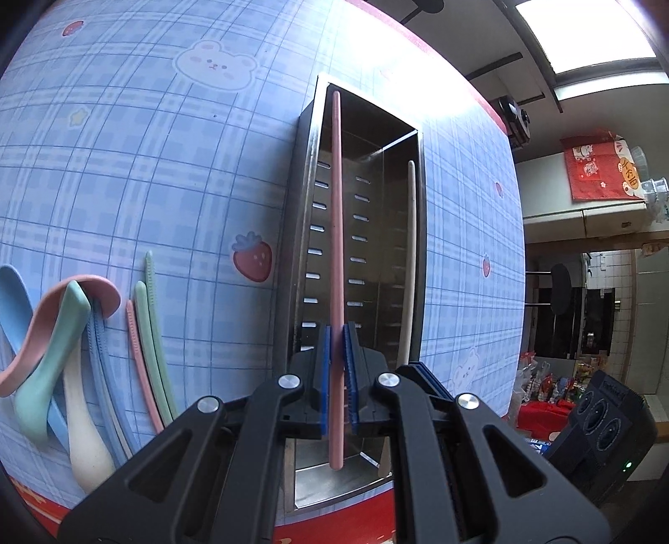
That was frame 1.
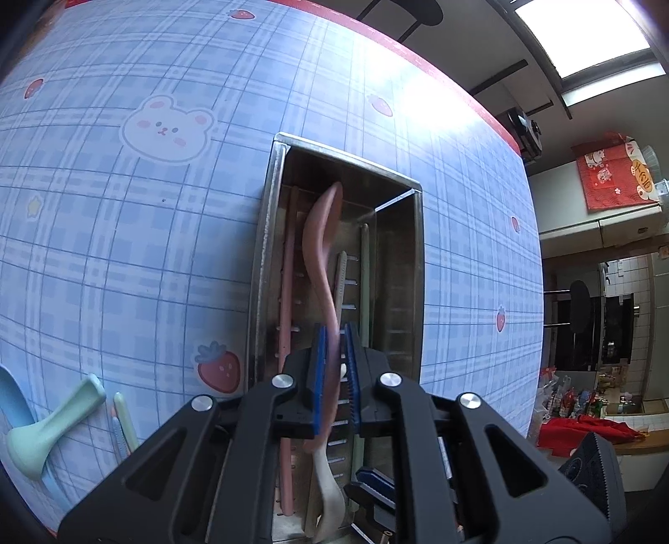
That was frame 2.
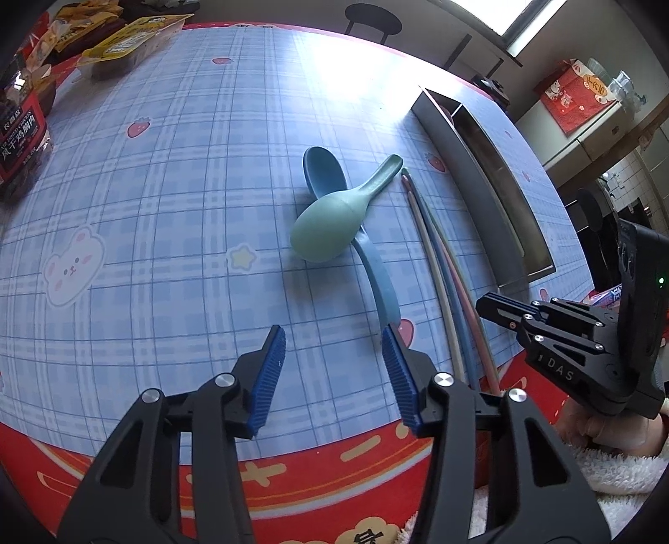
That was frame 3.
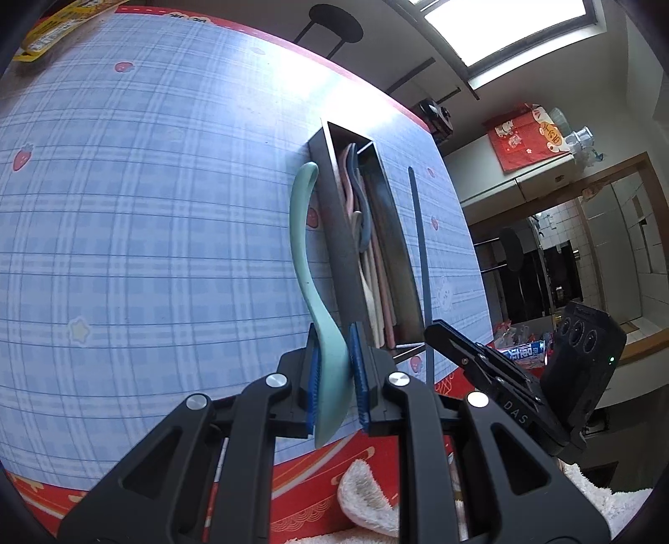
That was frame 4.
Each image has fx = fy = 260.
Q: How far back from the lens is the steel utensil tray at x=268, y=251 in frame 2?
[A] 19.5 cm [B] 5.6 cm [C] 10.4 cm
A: C
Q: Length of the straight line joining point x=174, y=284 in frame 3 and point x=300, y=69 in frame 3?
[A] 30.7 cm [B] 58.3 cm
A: A
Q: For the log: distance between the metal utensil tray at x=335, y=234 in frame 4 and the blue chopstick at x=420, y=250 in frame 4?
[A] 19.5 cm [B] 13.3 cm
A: A
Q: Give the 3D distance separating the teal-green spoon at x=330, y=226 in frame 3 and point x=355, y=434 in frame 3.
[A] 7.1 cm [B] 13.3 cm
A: B
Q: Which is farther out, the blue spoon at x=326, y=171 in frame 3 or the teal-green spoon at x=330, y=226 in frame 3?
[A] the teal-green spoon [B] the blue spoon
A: B
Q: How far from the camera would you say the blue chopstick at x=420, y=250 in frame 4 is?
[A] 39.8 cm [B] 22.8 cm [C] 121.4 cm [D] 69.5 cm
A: A
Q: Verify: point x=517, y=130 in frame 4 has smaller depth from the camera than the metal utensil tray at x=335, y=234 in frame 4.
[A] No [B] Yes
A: A
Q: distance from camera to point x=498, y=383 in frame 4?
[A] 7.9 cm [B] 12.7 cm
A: B
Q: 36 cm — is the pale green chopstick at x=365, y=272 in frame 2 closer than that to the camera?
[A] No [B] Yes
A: B
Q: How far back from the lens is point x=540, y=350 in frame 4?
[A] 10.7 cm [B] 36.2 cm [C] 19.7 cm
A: B
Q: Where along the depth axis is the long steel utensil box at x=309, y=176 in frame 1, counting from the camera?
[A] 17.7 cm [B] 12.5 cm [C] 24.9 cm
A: B
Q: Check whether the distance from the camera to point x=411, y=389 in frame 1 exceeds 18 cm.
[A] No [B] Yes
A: A
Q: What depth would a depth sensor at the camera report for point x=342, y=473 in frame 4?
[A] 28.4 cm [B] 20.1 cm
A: B
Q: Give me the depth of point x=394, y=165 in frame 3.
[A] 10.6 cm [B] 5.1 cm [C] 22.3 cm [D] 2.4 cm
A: C
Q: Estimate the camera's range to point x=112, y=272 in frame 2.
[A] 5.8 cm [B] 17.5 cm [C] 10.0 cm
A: C
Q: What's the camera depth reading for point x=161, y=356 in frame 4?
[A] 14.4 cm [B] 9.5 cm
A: A
